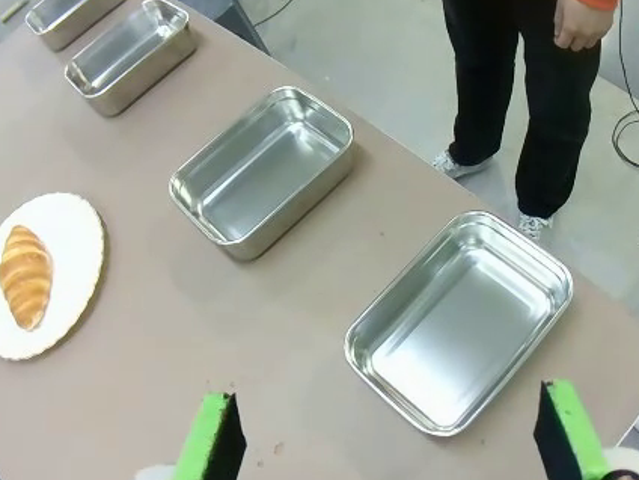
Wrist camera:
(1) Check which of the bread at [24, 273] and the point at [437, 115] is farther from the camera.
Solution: The point at [437, 115].
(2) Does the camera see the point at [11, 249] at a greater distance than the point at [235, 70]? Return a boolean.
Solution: False
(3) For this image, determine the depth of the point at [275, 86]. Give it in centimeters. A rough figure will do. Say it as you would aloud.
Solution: Sixty-eight centimetres.
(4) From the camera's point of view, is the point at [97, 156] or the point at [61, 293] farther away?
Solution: The point at [97, 156].
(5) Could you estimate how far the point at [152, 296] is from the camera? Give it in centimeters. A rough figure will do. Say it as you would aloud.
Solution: Fifty-seven centimetres.
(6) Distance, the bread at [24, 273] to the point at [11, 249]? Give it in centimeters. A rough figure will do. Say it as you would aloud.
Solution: Five centimetres.
